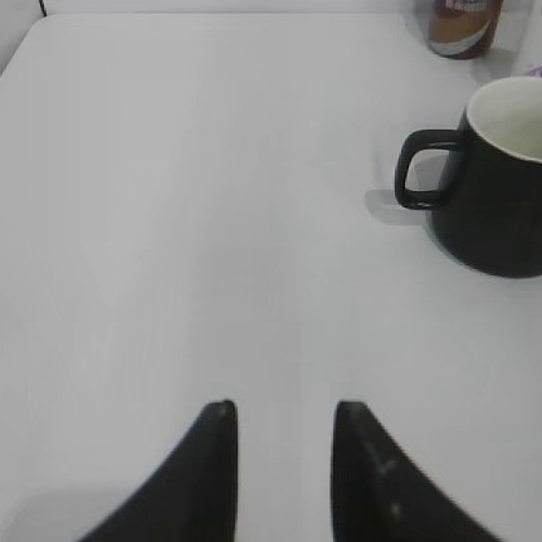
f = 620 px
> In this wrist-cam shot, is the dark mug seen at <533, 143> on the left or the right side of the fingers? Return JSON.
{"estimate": "right"}
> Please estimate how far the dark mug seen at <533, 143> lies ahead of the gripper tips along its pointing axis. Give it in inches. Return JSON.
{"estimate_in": 11}
